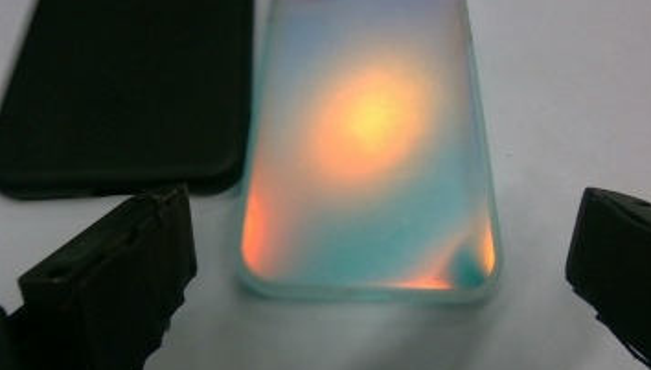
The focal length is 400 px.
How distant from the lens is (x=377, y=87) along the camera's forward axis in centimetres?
14.5

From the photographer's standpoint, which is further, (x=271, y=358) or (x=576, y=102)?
(x=576, y=102)

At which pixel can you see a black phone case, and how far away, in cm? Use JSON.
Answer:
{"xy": [120, 78], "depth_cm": 13.2}

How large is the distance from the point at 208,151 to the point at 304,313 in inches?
2.18

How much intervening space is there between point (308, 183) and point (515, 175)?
7.0 centimetres

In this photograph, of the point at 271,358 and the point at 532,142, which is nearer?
the point at 271,358

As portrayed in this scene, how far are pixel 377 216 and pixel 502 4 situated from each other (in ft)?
0.365

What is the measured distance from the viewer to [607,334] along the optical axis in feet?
0.362

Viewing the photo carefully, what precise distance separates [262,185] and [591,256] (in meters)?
0.090

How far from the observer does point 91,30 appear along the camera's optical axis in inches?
5.50

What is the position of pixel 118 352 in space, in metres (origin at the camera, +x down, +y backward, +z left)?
(0.028, -0.067, 0.034)

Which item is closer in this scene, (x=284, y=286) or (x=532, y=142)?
(x=284, y=286)

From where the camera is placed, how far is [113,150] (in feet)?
0.398

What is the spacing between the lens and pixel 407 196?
127mm

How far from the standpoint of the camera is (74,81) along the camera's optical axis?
131 mm

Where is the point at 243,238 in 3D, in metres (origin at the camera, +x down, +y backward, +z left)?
(0.016, -0.121, 0.024)

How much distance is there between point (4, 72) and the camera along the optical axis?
0.145 meters

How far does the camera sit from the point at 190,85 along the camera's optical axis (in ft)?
0.431
